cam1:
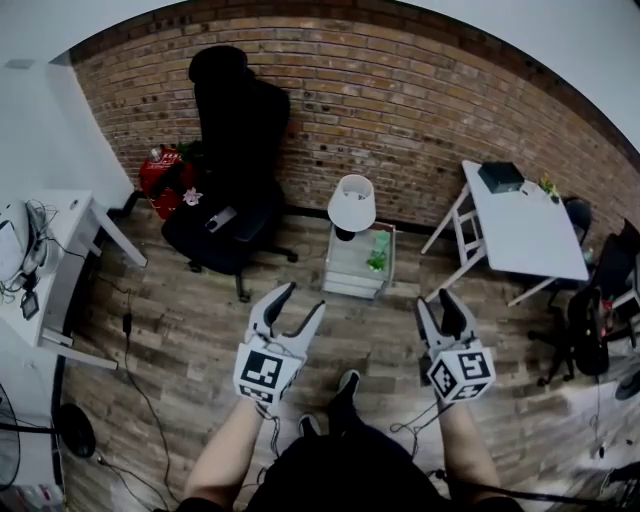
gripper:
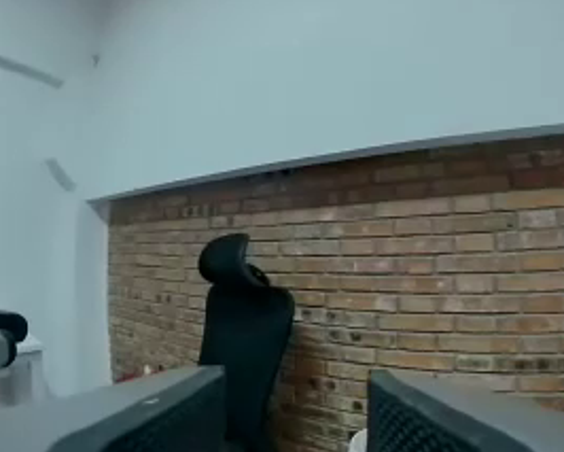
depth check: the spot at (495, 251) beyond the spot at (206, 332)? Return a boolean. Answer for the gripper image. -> False
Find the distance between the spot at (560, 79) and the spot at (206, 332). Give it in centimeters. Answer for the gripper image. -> 147.2 centimetres
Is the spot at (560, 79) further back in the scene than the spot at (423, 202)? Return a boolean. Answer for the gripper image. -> False
